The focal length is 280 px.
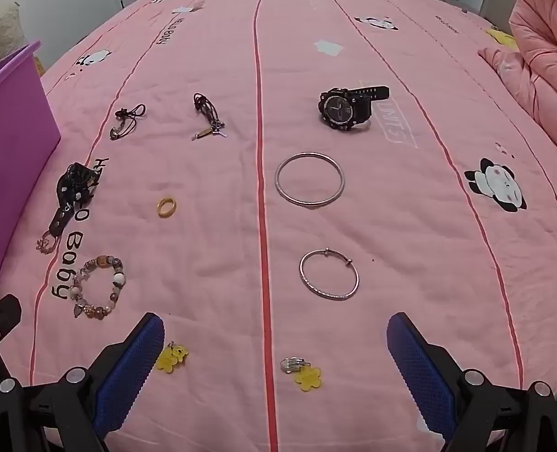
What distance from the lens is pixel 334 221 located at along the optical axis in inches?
10.40

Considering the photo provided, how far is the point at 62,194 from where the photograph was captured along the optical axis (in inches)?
10.77

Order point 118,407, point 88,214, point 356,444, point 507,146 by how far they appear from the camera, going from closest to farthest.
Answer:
point 118,407
point 356,444
point 88,214
point 507,146

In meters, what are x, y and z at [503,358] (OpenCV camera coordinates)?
(0.221, 0.123, 0.183)

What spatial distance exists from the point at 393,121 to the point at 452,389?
0.365 meters

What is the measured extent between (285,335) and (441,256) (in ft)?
0.559

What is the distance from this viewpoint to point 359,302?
222mm

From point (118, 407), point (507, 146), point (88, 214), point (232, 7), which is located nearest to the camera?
point (118, 407)

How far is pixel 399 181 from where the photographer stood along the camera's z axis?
292mm

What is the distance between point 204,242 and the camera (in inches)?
9.93

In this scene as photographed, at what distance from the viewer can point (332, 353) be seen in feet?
0.654

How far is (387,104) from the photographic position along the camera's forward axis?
0.370 meters

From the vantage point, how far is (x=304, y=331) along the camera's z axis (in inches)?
8.26

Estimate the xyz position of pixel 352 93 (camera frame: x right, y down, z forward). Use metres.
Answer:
(0.089, -0.161, 0.305)

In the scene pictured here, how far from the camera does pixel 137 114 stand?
0.359m

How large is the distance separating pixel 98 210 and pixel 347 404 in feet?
1.042

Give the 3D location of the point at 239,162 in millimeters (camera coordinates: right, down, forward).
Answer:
(-43, -71, 305)

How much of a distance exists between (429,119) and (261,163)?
0.883 feet

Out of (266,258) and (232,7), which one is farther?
(232,7)

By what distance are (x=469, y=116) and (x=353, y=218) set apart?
13.42 inches

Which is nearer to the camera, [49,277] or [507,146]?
[49,277]

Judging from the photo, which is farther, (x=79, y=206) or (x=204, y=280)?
(x=79, y=206)

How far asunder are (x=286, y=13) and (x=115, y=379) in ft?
2.704
